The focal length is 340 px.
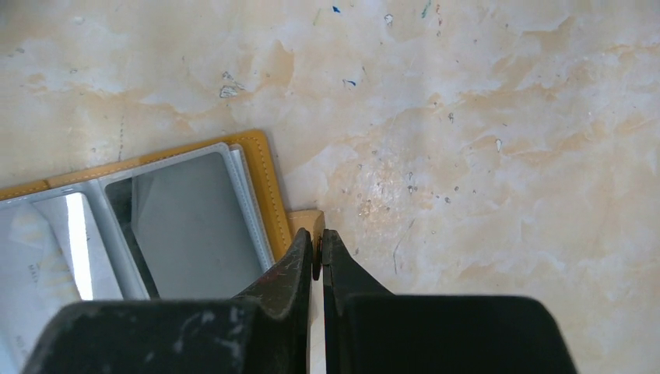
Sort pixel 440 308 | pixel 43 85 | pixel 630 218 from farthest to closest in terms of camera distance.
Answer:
1. pixel 630 218
2. pixel 43 85
3. pixel 440 308

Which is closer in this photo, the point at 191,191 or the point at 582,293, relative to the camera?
the point at 191,191

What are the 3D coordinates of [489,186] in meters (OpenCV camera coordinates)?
(0.084, -0.001, 0.178)

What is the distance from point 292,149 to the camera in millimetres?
165

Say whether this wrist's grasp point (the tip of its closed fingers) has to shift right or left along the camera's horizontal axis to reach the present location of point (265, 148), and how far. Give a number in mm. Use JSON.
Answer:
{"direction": "left", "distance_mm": 27}

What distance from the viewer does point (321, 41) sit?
6.27 inches

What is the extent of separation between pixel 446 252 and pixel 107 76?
187 millimetres

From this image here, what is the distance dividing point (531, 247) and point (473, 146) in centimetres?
6.7

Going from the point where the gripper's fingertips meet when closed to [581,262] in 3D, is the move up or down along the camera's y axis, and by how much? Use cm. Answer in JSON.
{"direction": "down", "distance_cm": 2.2}

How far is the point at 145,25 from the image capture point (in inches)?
5.91

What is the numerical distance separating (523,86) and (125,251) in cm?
21.1

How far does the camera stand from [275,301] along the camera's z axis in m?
0.073

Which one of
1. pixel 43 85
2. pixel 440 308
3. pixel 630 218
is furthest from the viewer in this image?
pixel 630 218

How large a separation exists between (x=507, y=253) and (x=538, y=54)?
0.106m

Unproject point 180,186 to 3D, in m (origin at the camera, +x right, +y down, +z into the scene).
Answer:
(-0.068, -0.001, 0.154)

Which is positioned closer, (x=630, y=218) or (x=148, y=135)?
(x=148, y=135)

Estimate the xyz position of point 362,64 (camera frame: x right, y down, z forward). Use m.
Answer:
(0.015, -0.060, 0.163)

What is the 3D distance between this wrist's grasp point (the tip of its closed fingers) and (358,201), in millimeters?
32

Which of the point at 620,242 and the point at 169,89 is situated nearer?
the point at 169,89

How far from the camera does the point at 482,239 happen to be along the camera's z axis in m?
0.182

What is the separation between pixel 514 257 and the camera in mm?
186

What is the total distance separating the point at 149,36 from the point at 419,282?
0.179 m

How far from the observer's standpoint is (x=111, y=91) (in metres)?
0.152

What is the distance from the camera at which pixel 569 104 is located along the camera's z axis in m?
0.177

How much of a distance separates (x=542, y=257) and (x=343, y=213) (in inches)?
4.58

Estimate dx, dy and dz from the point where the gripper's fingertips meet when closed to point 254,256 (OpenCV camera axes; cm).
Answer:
(-3.2, 1.2, 1.3)

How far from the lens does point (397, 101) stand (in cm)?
16.7
